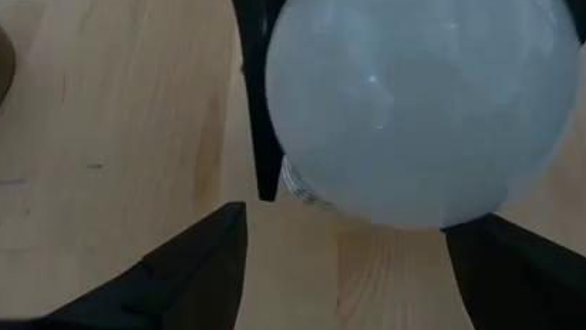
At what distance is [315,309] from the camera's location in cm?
15.0

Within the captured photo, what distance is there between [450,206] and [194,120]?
0.420 feet

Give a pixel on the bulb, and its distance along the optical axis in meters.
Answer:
(424, 94), 0.071 meters

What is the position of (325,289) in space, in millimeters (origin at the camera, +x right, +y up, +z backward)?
(11, -41, -153)

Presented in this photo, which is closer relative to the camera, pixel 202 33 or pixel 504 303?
pixel 504 303

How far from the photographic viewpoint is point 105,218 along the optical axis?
162 millimetres

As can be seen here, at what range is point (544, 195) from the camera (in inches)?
7.03

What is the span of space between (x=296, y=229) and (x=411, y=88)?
0.331 ft

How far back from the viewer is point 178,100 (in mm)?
190

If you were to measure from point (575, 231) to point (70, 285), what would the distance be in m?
0.179

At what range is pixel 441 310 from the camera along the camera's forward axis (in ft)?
0.499

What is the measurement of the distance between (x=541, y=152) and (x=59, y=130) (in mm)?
168

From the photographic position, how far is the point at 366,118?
2.95 inches

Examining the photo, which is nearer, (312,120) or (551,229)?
(312,120)

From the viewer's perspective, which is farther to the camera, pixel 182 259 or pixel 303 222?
pixel 303 222

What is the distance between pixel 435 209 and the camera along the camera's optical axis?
7.9 centimetres

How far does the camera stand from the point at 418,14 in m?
0.070

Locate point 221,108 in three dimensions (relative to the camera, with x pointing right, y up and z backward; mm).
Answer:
(-29, 23, -189)
